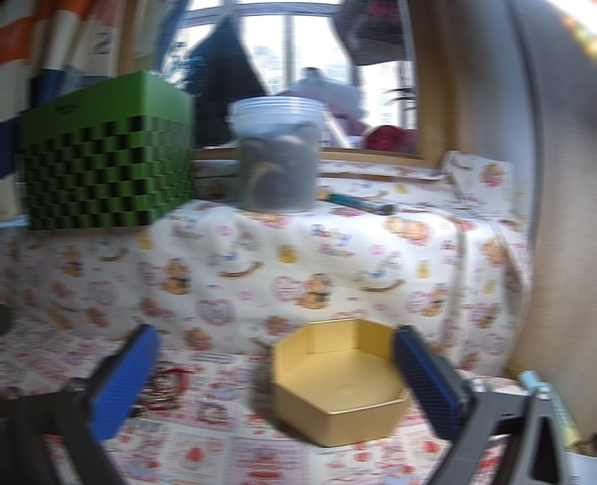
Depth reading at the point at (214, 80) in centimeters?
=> Approx. 55.4 cm.
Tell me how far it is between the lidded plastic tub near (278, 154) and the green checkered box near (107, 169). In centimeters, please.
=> Approx. 15.0 cm.
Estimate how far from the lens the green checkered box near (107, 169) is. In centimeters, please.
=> Approx. 18.3 cm.
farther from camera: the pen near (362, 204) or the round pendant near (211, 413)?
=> The pen.
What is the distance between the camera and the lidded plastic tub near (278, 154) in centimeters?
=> Approx. 23.0 cm.
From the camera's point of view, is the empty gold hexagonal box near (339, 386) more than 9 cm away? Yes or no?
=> Yes.
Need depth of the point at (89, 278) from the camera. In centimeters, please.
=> Approx. 23.3 cm.
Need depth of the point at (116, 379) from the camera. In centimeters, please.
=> Approx. 6.2 cm.
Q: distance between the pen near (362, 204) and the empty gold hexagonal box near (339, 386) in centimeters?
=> Approx. 17.2 cm.
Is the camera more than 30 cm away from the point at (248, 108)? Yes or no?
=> No.
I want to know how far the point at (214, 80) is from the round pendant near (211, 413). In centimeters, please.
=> Approx. 66.0 cm.
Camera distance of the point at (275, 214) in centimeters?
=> Approx. 23.8 cm.
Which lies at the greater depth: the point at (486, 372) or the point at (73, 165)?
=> The point at (486, 372).
